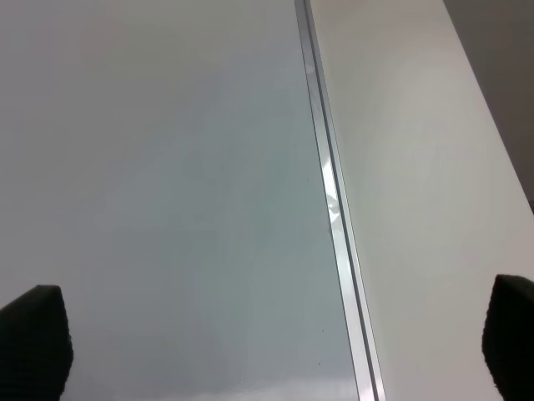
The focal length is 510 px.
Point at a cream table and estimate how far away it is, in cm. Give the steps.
Location: (416, 167)
Opposite edges: (350, 211), (518, 179)
Apparent span = sqrt((518 - 350)**2 + (211 - 179)**2) = 171 px
Real span ~ 15.7 cm
Depth = focal length * real span / apparent span = 510 * 15.7 / 171 = 46.8 cm
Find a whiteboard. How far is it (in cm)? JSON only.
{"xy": [167, 209], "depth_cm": 42.5}
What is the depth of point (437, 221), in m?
0.428
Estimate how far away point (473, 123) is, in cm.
50.1
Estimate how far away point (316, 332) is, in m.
0.364
